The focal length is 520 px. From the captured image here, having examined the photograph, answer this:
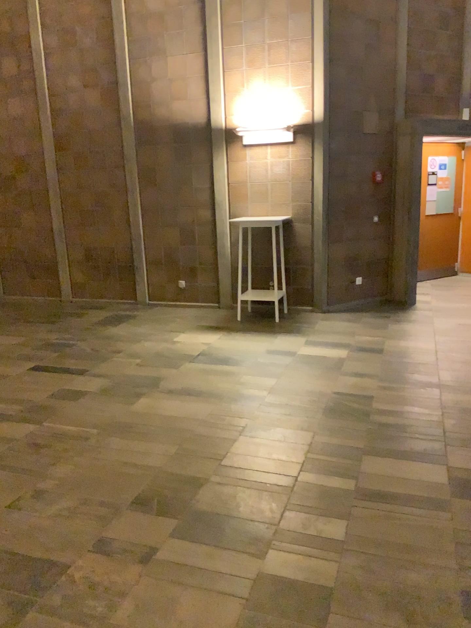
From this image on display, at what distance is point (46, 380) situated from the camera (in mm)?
4352

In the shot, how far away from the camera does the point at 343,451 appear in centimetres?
304

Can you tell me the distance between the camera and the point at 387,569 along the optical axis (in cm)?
210

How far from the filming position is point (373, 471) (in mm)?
2811

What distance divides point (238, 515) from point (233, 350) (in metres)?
2.56

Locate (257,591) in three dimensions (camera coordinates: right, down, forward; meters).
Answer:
(0.09, 1.09, 2.01)

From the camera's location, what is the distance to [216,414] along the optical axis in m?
3.59

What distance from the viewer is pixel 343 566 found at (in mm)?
2123

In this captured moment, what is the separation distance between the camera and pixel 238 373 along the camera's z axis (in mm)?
4383

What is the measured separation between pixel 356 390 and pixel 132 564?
7.45 feet

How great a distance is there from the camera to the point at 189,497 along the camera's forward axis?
2625 mm

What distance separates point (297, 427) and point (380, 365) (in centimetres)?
139

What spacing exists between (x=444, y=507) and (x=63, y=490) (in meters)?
1.90

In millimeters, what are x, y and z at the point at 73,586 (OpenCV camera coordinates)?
(-635, 1102, 2057)

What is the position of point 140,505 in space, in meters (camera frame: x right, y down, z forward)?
(-0.47, 0.98, 2.57)

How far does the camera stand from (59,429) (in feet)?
11.3

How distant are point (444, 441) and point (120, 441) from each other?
1964 millimetres
